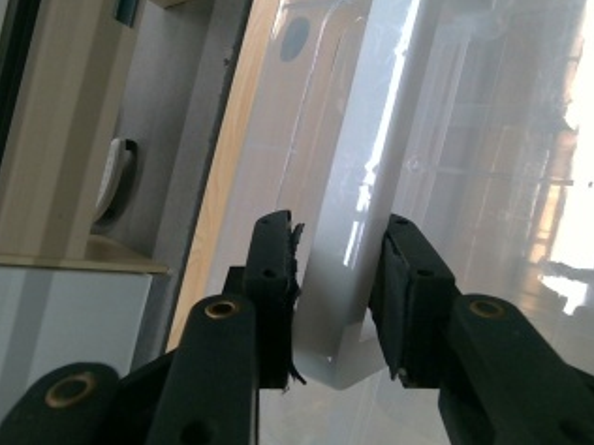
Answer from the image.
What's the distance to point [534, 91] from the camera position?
0.3m
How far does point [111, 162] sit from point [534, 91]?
1.8m
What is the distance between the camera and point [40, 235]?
1.2m
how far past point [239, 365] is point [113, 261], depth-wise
1.4m
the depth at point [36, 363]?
1.2m
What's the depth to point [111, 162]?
1.8m
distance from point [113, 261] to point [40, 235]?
0.3m
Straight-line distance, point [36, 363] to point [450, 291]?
1.5m
